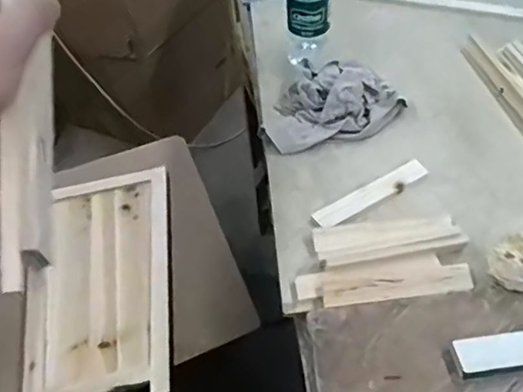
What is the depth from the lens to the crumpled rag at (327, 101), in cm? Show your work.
Opposite edges: (265, 131), (407, 101)
Real span across the line of sight ≈ 19.2 cm
Span in pixels = √((407 - 265)² + (131 - 101)²) = 145 px
Focal length ≈ 510 px
Depth = focal length · real span / span in pixels = 510 · 19.2 / 145 = 67.5 cm
